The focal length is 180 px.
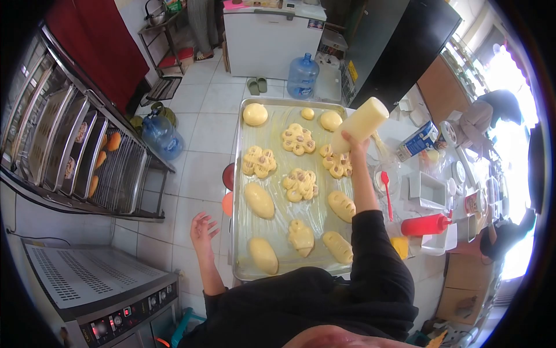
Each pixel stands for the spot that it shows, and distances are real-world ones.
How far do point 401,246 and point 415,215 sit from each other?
182mm

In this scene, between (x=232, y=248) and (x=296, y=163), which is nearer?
(x=232, y=248)

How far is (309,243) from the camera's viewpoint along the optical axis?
460 mm

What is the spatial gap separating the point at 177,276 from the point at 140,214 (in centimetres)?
48.2

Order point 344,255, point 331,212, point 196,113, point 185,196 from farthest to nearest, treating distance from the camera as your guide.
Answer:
point 196,113 → point 185,196 → point 331,212 → point 344,255

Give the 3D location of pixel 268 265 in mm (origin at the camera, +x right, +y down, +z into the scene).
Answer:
(-7, 271, 450)

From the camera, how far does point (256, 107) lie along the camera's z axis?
0.581 m

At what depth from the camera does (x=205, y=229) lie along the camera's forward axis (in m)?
0.392

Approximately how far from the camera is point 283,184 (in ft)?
1.766

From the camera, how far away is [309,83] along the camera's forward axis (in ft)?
4.812

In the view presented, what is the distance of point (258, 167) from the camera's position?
529 millimetres

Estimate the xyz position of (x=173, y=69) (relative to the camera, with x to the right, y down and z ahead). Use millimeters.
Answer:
(-1141, -1160, 1613)

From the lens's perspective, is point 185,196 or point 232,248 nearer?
point 232,248

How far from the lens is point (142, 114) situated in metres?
1.463

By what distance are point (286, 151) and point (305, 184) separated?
13.2 centimetres

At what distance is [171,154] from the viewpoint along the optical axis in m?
1.264

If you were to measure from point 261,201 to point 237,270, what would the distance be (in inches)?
8.69

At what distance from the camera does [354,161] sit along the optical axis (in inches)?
18.04

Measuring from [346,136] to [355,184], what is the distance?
0.135 metres

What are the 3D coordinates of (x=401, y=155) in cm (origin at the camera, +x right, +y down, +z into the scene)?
(52.2, -5.5, 57.5)

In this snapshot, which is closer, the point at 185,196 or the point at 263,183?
the point at 263,183

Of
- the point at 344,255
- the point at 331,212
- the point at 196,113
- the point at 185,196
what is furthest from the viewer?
the point at 196,113

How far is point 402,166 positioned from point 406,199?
0.456 ft
